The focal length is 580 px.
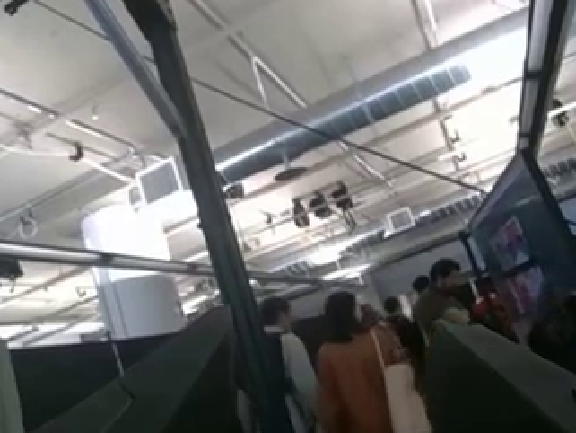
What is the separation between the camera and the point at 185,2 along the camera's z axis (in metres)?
2.96

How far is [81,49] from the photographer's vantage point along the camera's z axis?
115.00 inches

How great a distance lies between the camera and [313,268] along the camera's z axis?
202.48 inches

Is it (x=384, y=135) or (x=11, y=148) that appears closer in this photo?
(x=11, y=148)

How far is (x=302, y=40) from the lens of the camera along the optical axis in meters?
3.54

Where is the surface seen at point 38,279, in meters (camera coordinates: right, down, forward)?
(-1.998, 0.503, 4.583)

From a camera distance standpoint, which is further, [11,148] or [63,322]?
[63,322]

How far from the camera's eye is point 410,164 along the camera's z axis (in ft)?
17.02

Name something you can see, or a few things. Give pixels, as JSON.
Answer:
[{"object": "ceiling", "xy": [316, 141]}]

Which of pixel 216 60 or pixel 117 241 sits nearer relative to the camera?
pixel 216 60

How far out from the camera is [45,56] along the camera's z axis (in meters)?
2.88

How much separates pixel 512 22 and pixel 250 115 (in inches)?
67.04

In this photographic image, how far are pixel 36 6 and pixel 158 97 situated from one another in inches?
83.16

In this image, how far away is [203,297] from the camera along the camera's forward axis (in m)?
4.71

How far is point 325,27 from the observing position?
349.9 cm

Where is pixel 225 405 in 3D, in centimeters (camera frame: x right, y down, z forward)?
(-1.0, 2.9, 9.0)

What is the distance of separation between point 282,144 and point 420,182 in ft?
6.54

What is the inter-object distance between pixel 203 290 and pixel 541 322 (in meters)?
4.22
